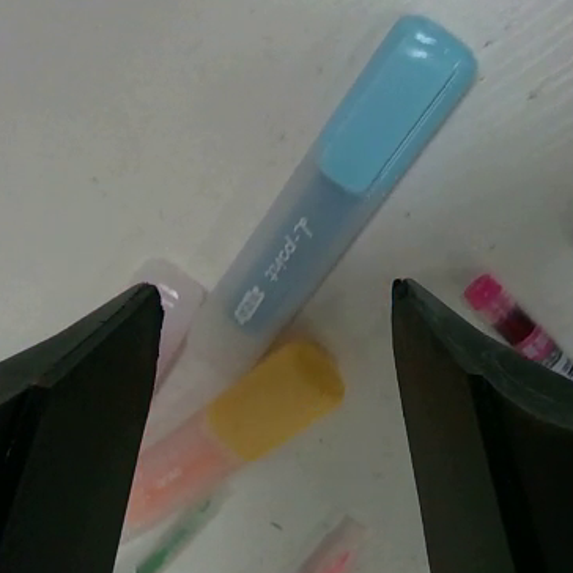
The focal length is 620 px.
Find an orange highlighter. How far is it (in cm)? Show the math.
Position in the image: (292, 389)
Edges: (202, 409), (241, 465)
Apparent size = √((241 - 202)² + (465 - 409)²) = 68 px
Actual size ≈ 2.1 cm
Distance from the camera = focal length · actual size / apparent size = 620 · 2.1 / 68 = 19.1 cm
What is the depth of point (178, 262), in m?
0.197
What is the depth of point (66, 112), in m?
0.195
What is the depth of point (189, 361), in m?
0.205
